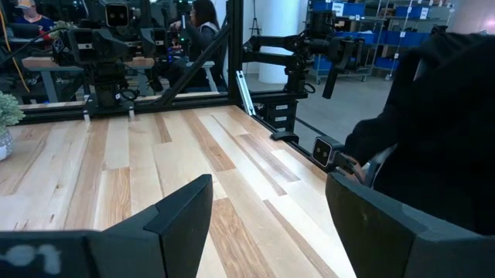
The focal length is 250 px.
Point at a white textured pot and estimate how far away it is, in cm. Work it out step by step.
Location: (5, 137)
Opposite edges: (6, 128), (6, 157)
Size in the image = 157 - 128 = 29 px
True size ≈ 5.2 cm
Distance = focal length * true size / size in the image = 250 * 5.2 / 29 = 44.8 cm
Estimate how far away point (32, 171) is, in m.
0.418
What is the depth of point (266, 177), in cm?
43.7
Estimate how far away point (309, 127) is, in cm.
280.3
